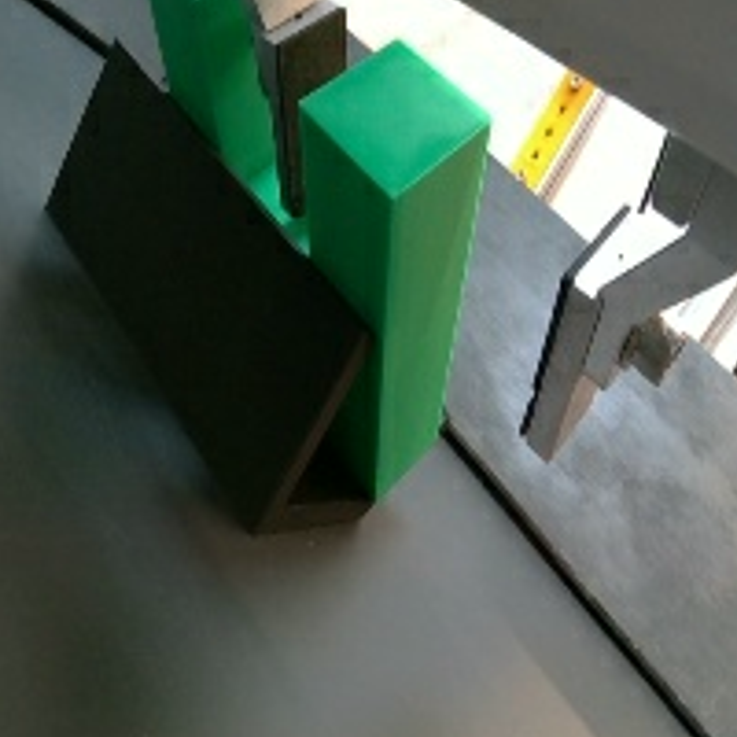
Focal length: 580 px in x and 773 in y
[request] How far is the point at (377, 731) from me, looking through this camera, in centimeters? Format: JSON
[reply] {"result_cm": 12.3}
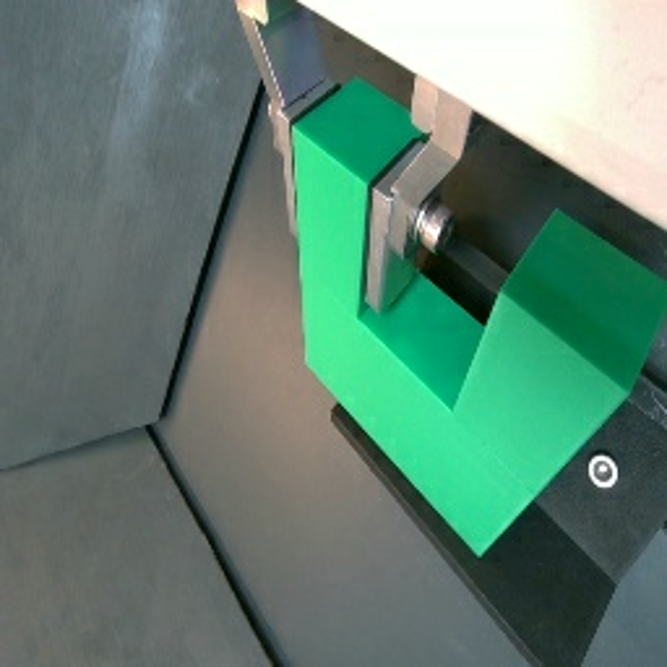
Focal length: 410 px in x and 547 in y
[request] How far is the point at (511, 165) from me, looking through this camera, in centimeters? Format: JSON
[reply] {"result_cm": 18.2}
